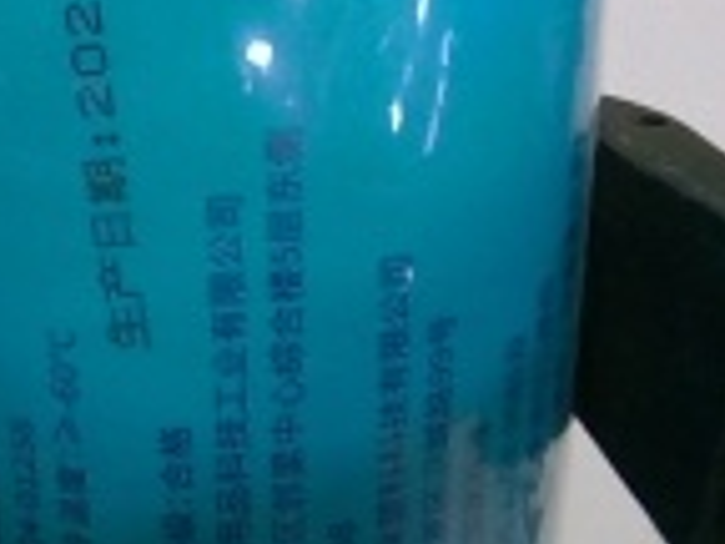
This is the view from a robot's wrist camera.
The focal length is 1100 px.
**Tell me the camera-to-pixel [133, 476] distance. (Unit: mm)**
71

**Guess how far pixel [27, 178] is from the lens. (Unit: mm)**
66

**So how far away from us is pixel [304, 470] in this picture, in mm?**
74

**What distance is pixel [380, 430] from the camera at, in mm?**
75

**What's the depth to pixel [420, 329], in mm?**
75

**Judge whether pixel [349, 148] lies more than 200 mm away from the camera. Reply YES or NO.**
NO.

